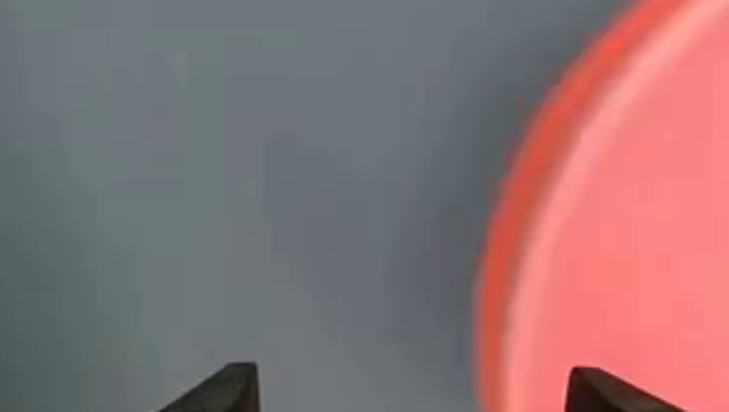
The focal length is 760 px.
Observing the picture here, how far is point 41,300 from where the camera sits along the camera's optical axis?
21.3 cm

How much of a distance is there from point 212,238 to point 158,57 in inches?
2.01

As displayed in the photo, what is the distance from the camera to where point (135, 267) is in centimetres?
21.3

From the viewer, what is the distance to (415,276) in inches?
8.64

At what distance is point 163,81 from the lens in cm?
20.4

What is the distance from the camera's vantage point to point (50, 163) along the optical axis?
20.6cm

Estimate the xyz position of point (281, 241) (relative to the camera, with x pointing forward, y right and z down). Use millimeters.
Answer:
(215, -24, 10)

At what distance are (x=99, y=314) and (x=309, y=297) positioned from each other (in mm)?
61

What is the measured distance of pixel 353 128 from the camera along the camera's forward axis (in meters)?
0.210

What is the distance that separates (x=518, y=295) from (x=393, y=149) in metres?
0.087

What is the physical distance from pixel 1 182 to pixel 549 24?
0.155 metres

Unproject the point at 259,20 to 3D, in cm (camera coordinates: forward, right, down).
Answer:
(20.4, -2.8, -4.9)

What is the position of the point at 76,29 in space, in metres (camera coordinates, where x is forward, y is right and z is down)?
(0.200, -0.076, -0.046)

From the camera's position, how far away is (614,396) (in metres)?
0.092

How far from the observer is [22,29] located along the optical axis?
0.199 m

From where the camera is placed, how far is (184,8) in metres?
0.202

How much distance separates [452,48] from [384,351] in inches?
3.48

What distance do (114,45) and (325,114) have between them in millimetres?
59
